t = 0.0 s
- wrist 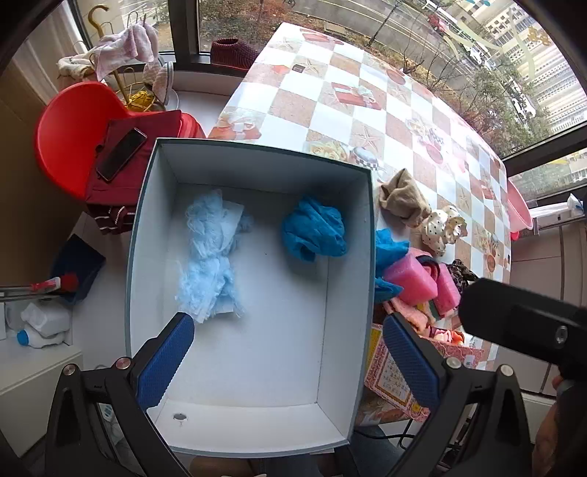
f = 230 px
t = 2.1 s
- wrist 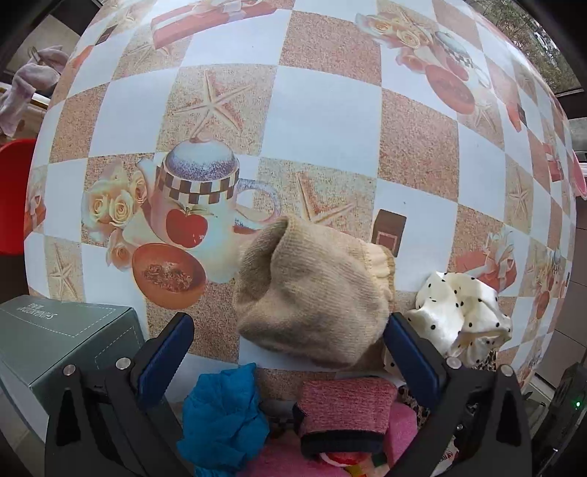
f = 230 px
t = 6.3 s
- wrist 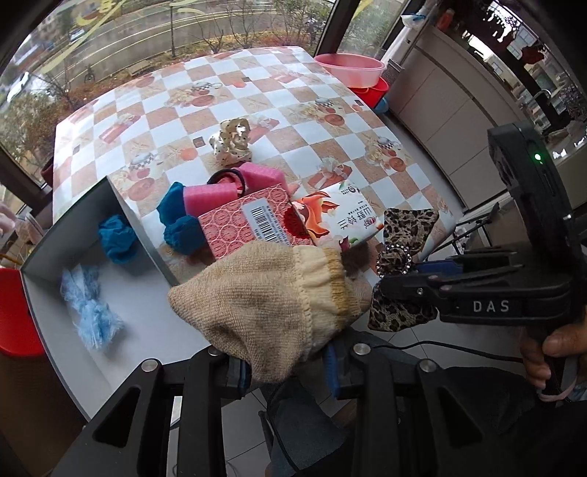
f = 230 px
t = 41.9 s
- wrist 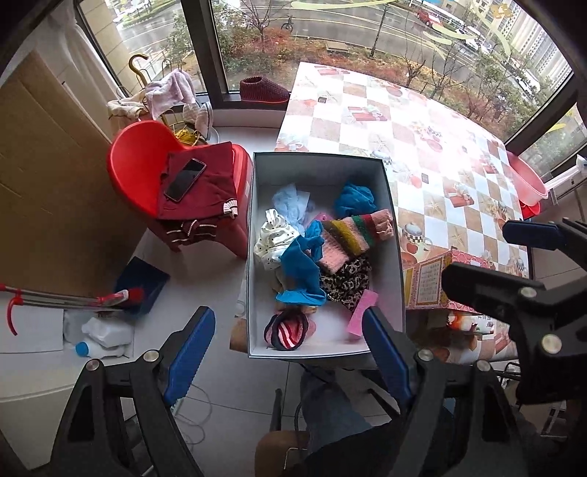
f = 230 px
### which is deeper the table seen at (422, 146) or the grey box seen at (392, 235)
table

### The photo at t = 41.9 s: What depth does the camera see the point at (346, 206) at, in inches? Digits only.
13.8

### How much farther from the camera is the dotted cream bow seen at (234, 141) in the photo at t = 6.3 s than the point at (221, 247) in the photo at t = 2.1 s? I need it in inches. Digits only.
8.6

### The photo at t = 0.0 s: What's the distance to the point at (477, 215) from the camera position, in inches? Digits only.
14.8

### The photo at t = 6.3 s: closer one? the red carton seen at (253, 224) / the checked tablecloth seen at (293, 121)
red carton

